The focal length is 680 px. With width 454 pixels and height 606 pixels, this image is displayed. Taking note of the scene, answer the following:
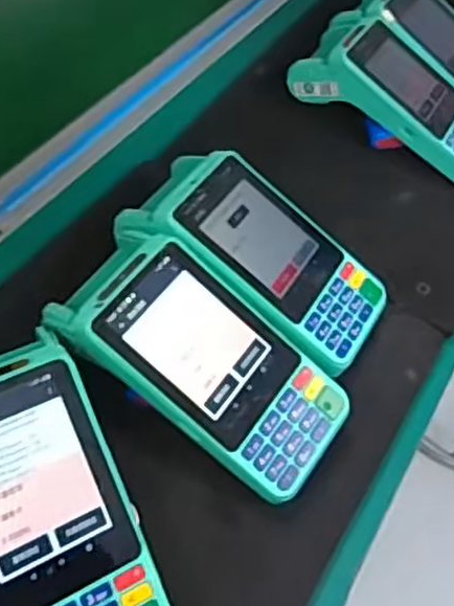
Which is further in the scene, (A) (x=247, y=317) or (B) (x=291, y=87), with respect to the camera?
(B) (x=291, y=87)

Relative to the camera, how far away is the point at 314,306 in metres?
0.42

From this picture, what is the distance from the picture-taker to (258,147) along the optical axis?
53.2 cm

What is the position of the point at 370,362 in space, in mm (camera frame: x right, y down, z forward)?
(93, 38, 438)

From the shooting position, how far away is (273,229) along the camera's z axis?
1.410 ft

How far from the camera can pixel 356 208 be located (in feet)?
1.71

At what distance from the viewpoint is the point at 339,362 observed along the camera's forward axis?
1.347 ft

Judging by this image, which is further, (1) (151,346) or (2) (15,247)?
(2) (15,247)

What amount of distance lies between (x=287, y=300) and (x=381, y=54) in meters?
0.25

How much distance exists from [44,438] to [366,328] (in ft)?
0.68

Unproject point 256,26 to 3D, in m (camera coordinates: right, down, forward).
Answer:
(0.028, -0.262, 0.623)

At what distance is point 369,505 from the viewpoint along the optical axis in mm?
395

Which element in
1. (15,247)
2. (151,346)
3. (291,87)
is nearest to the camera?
(151,346)

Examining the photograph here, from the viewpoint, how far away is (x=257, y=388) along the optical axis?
37.6 centimetres

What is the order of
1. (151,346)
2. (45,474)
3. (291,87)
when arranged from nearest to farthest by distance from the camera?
(45,474)
(151,346)
(291,87)

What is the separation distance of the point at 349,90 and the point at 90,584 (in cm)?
39.4

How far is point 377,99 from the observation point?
51.7 cm

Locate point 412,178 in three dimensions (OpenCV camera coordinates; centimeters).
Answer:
(15.2, -10.2, 54.2)

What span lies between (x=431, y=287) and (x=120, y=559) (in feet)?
0.92

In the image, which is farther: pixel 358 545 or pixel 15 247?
pixel 15 247

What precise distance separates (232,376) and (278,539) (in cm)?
8.9

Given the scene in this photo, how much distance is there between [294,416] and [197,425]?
56 millimetres

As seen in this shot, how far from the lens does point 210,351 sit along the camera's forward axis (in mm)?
376
